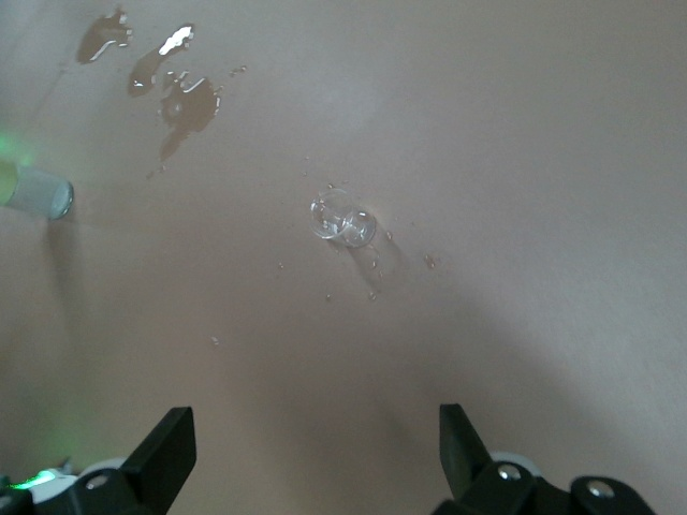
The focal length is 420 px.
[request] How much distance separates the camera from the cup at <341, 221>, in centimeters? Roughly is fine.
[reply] It's about 47 cm away.
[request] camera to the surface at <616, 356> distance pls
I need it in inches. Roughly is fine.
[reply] The depth is 13 in.
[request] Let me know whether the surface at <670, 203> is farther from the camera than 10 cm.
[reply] Yes
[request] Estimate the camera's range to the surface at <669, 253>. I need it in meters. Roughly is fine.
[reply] I'd estimate 0.33 m.
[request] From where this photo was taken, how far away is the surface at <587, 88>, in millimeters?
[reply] The camera is 375 mm from the surface at <587, 88>.
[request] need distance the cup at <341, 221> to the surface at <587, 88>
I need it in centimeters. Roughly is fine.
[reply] Just about 27 cm.
